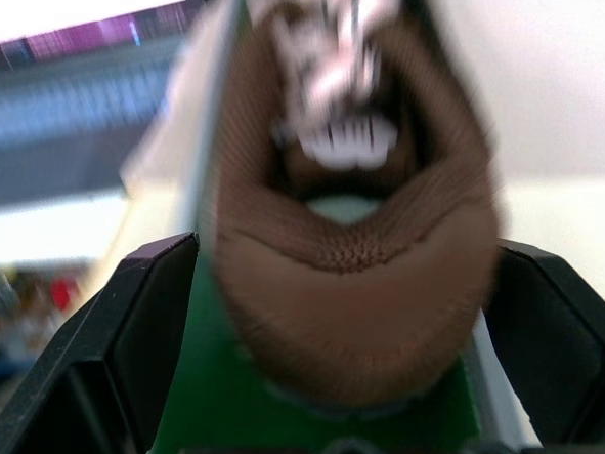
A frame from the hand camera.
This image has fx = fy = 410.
depth from camera for the surface at (23, 119)
About 43.5 centimetres.

How much more remote from the camera is the surface at (279, 110) than the surface at (345, 366)?
About 3.5 centimetres.

Depth estimate for the surface at (24, 13), please.
About 44.4 centimetres.

What's the range from the camera to the surface at (165, 3)?
About 42.7 centimetres.

Distance of the surface at (371, 243) from the lens?
About 7.9 centimetres.

